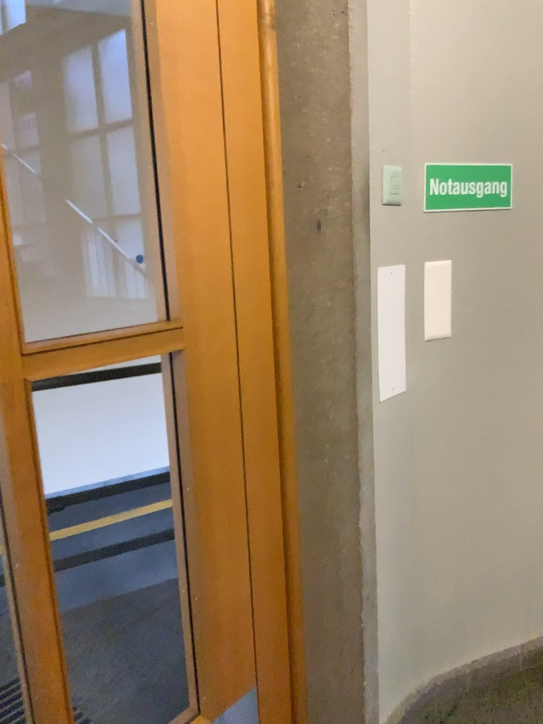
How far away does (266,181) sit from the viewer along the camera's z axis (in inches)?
52.2

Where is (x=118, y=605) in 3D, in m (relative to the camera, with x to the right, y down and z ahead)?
(-0.59, 0.98, 2.37)

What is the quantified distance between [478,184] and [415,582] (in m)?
1.12

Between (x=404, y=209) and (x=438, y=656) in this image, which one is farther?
(x=438, y=656)

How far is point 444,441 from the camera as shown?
1.70 m

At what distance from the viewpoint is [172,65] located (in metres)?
1.13

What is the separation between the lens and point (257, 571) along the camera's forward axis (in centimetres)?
147

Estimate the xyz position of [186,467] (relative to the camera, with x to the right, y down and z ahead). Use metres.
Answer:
(-0.17, 0.23, 1.25)

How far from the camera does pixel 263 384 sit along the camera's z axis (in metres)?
1.41

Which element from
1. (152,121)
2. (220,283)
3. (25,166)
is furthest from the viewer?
(220,283)

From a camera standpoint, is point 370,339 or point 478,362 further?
point 478,362

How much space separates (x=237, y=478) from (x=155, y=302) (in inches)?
17.8

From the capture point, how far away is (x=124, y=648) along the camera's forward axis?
6.95 ft

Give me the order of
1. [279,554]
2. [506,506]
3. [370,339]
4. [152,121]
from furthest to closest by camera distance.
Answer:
[506,506], [279,554], [370,339], [152,121]

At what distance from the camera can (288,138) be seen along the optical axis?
132 cm

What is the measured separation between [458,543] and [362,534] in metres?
0.51

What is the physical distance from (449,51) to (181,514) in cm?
129

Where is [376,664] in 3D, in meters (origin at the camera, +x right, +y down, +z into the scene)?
(0.27, 0.80, 1.55)

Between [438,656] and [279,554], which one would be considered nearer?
[279,554]

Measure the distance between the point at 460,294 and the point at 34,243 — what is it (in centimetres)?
113

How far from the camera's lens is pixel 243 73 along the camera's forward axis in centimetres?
126

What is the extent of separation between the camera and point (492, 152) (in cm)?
162

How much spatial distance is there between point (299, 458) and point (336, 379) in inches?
8.9
